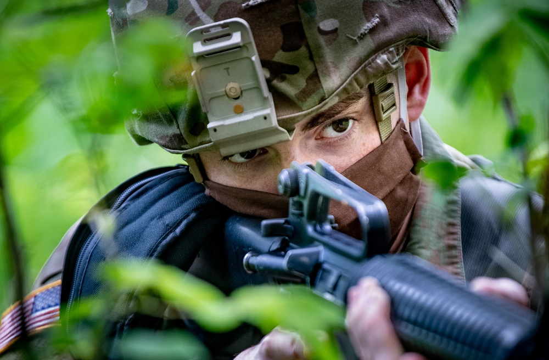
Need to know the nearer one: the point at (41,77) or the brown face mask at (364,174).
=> point at (41,77)
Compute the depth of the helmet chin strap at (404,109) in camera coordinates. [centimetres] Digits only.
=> 59.8
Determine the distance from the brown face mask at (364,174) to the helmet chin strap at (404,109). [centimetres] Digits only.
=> 6.9
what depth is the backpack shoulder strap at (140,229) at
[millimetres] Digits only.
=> 620
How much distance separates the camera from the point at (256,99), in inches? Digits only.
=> 21.5
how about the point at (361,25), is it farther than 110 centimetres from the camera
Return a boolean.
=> false
